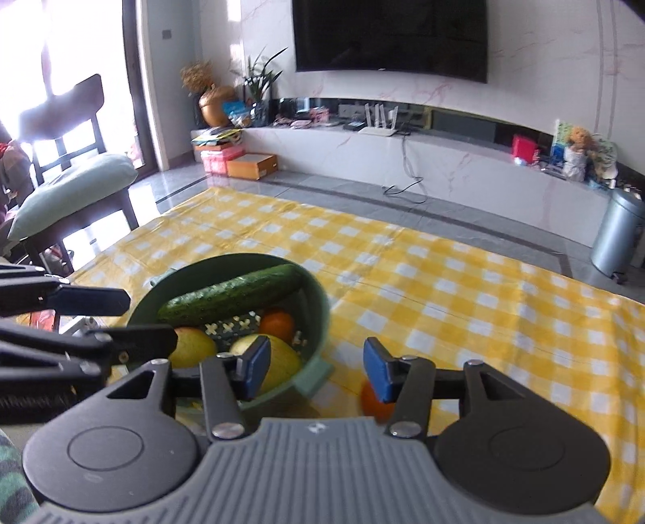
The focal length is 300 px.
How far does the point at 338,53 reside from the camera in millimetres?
1510

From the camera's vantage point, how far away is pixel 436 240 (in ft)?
1.608

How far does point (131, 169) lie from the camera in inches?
29.49

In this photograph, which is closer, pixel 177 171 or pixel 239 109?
pixel 239 109

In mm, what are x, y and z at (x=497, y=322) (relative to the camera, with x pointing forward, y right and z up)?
(335, 231, -65)

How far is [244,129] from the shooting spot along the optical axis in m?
2.009

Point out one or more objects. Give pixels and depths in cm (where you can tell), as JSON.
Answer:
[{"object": "loose orange fruit", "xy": [372, 403]}, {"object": "checked cloth", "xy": [463, 290], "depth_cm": 38.7}, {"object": "cucumber", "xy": [234, 296], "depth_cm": 28.7}, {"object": "green bowl", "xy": [318, 318]}]

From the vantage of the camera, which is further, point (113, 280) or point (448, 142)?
point (448, 142)

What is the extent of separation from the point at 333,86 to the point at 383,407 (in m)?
2.019

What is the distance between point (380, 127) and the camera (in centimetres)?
168.7

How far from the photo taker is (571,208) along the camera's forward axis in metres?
1.139

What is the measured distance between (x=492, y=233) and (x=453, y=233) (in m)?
0.221

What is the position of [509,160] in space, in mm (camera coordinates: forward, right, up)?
(1276, 1005, 581)

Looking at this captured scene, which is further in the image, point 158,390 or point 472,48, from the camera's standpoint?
point 472,48

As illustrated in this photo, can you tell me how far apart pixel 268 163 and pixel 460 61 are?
139.2 cm

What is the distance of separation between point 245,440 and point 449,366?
297mm

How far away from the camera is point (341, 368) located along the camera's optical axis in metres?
0.304

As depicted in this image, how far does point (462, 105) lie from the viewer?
1.410m
